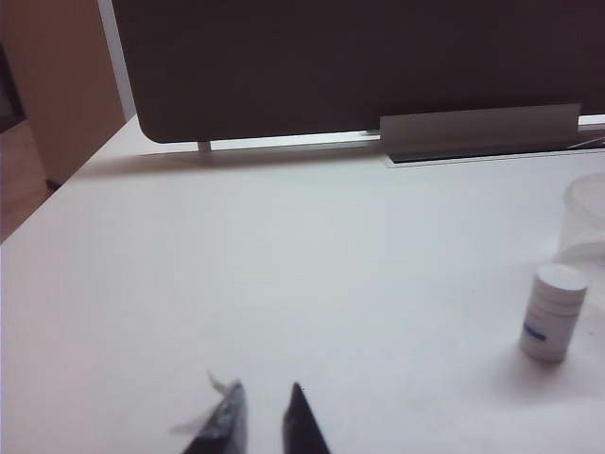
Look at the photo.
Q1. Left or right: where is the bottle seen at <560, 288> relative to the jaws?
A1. Right

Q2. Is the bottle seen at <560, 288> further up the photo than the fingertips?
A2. Yes

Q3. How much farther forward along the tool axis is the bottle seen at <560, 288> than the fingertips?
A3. Approx. 0.164 m

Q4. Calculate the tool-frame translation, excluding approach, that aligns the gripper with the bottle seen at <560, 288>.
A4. Right: 0.170 m, down: 0.091 m

